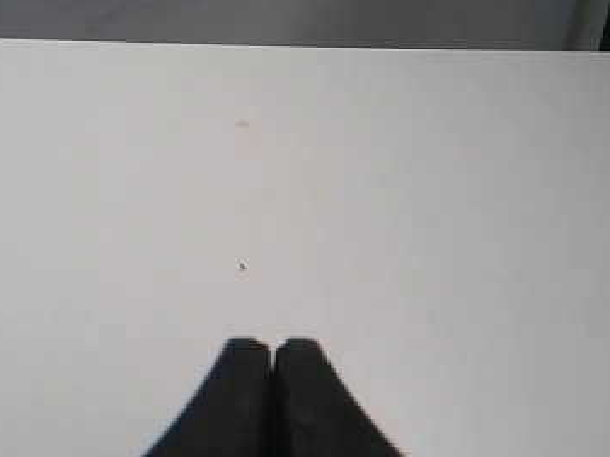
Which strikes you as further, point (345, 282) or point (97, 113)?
point (97, 113)

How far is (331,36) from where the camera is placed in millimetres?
1183

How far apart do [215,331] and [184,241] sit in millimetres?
74

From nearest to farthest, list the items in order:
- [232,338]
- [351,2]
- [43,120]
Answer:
1. [232,338]
2. [43,120]
3. [351,2]

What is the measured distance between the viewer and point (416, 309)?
417mm

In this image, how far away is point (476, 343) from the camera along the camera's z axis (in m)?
0.399

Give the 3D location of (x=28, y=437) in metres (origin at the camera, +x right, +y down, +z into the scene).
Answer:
(-0.111, 0.084, 0.336)

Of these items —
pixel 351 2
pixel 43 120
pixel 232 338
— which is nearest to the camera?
pixel 232 338

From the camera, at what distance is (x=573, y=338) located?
1.335 ft

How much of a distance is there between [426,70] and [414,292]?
0.891 ft

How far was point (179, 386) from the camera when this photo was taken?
364mm

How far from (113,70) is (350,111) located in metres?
0.181

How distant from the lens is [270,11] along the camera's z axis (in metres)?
1.168

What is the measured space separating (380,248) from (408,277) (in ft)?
0.088

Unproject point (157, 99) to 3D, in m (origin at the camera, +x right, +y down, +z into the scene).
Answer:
(-0.103, -0.090, 0.583)

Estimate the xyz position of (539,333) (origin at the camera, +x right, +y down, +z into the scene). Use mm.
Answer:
(111, 50, 408)

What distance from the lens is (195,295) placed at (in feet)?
1.358

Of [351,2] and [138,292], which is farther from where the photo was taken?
[351,2]

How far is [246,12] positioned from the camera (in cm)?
116.8

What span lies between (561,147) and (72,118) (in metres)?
0.323

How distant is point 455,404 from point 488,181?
0.192 meters

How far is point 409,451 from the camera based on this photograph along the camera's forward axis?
344mm

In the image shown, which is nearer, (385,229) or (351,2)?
(385,229)
